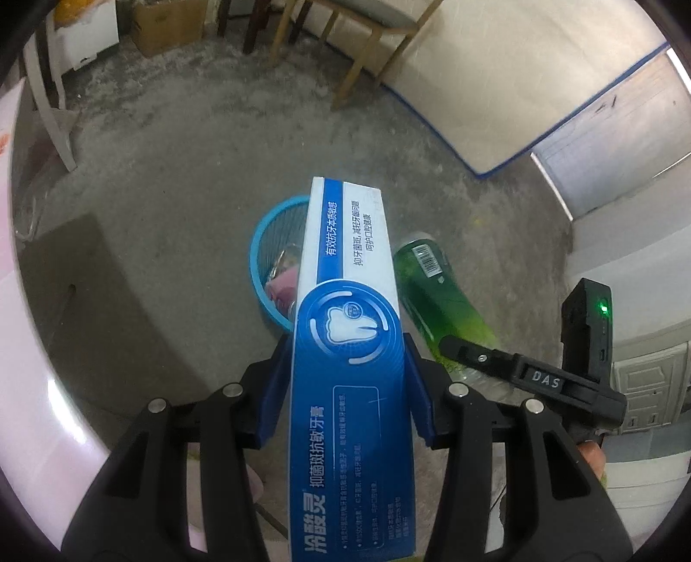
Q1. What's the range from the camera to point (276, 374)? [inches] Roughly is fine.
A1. About 3in.

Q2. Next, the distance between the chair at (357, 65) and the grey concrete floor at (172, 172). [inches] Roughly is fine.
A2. About 25in.

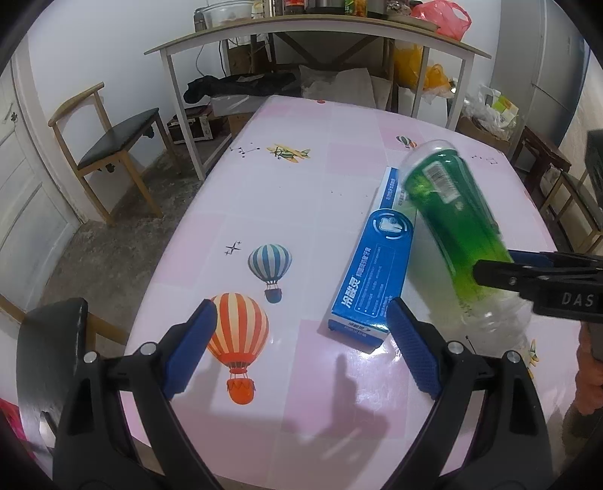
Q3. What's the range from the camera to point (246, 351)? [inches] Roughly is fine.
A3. About 6in.

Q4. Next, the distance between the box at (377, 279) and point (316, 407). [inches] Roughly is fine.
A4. About 4in.

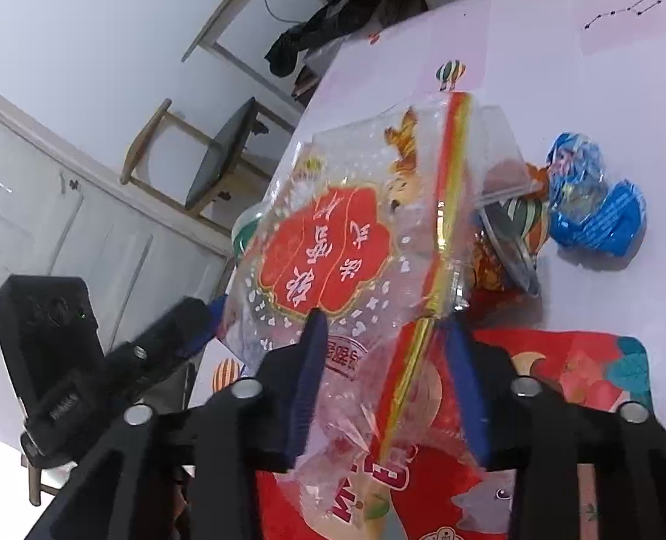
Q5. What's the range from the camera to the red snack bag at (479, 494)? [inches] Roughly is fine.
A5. About 5in.

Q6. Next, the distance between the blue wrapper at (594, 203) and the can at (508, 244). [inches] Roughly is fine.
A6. About 2in.

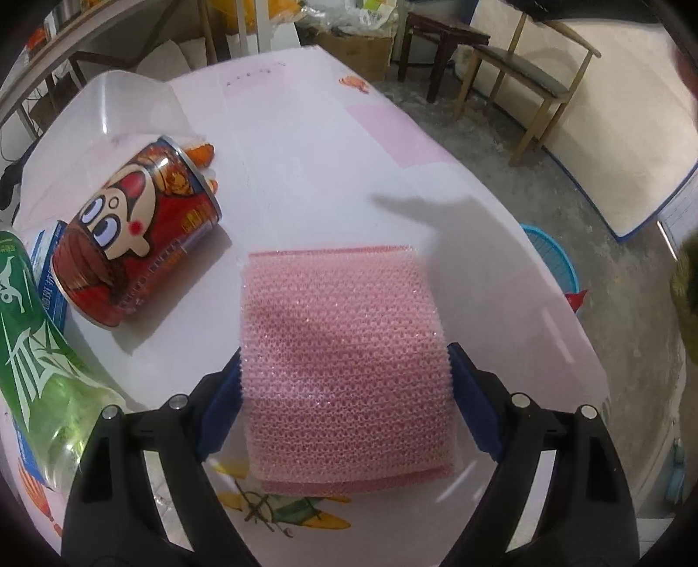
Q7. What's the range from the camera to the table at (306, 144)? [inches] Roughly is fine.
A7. About 7in.

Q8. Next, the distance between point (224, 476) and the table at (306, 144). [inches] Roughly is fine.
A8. About 9in.

